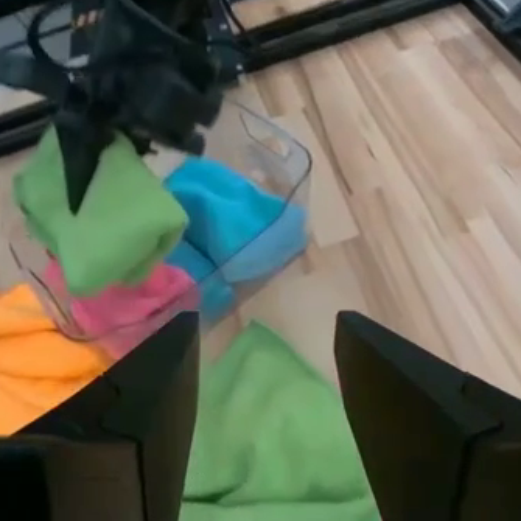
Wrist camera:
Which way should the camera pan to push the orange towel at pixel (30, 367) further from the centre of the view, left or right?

right

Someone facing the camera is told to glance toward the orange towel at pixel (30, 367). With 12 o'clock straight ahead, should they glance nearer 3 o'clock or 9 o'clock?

3 o'clock

